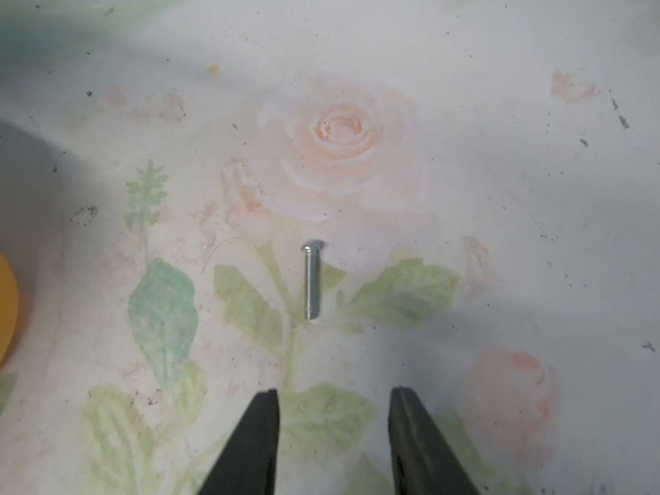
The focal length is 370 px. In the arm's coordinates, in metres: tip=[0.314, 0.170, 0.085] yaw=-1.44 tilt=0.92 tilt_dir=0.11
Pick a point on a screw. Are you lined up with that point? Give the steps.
Screw: at (313, 245)
Where the gripper would land if lowered vertically: (322, 398)
Error right in the picture ≈ -0.006 m
Error up in the picture ≈ 0.065 m
Picture right, in the arm's axes = (cos(yaw), sin(yaw)) = (cos(-1.44), sin(-1.44)) = (0.130, -0.991)
Picture up, in the arm's axes = (-sin(yaw), cos(yaw)) = (0.991, 0.130)
Move = error right * picture right + error up * picture up = -0.006 * (0.130, -0.991) + 0.065 * (0.991, 0.130) = (0.064, 0.014) m
Target = tip + move = (0.314, 0.170) + (0.064, 0.014) = (0.378, 0.184) m
Distance to move = sqrt(0.064^2 + 0.014^2) = 0.066 m
Lined up (within 0.02 m)? 0.066 >= 0.02, so no
